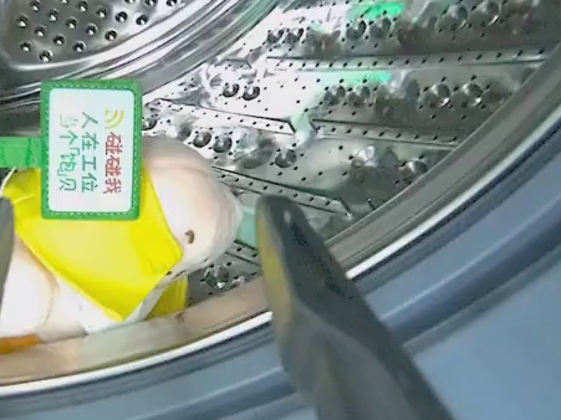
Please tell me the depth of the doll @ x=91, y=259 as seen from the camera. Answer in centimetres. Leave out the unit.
21.0
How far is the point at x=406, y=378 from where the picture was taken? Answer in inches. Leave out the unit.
3.0
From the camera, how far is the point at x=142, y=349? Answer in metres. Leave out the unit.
0.216
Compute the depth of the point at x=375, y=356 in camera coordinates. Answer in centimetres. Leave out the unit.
7.7
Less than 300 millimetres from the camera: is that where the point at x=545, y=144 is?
Yes
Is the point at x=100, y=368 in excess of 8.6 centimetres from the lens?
Yes
